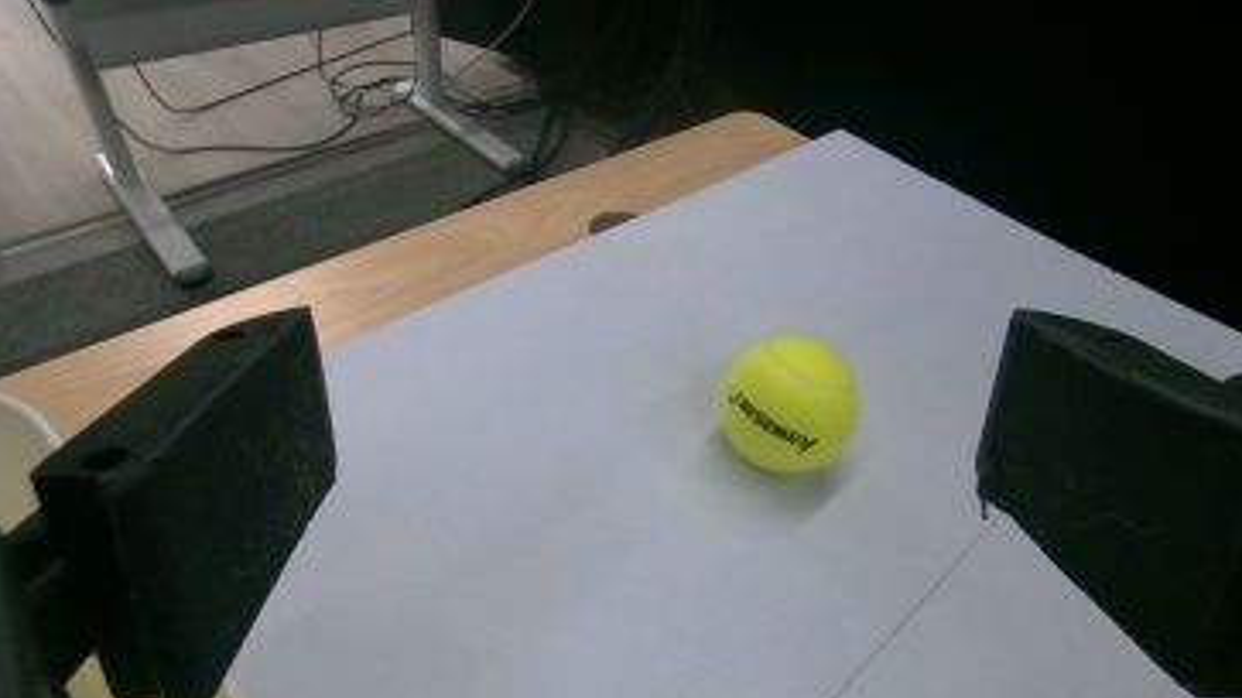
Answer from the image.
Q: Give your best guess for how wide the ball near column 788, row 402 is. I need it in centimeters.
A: 6.5 cm
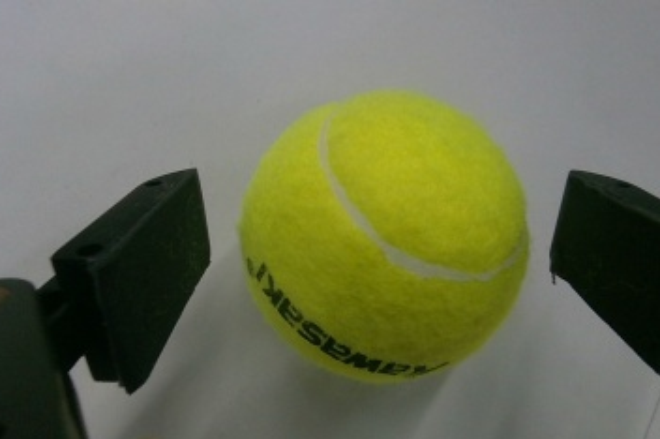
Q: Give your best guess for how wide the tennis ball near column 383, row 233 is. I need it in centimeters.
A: 5.9 cm
